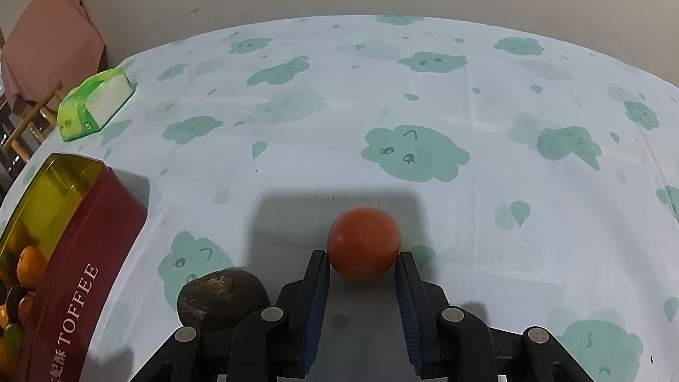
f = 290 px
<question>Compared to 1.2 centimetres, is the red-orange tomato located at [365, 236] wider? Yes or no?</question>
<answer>yes</answer>
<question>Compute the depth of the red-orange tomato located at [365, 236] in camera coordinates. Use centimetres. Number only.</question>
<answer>11.0</answer>
